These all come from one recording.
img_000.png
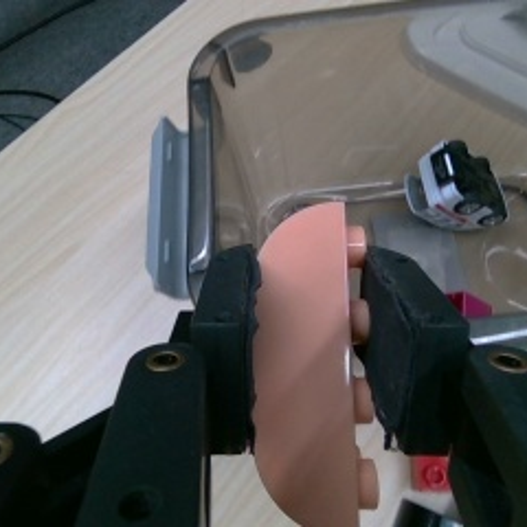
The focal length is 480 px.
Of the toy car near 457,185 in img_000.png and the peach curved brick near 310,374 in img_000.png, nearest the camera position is the peach curved brick.
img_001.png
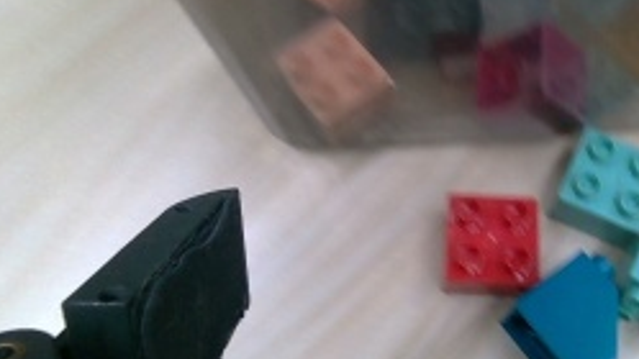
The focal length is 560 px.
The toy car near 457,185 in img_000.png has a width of 6 cm.
